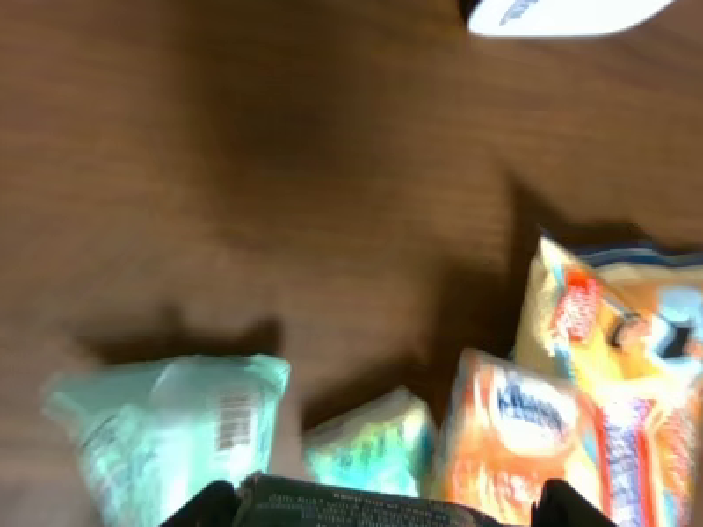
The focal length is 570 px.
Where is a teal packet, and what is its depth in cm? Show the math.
Pixel: (169, 420)
Edge pixels: (82, 470), (288, 372)
Size in pixels = sqrt((288 - 82)**2 + (470 - 372)**2) = 228 px
True size ~ 8.2 cm
Depth = focal length * true size / size in pixels = 570 * 8.2 / 228 = 20.5 cm
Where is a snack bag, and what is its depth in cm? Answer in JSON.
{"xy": [368, 448], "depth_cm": 22.5}
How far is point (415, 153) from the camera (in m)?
0.246
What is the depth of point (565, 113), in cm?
26.4
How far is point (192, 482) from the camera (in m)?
0.204
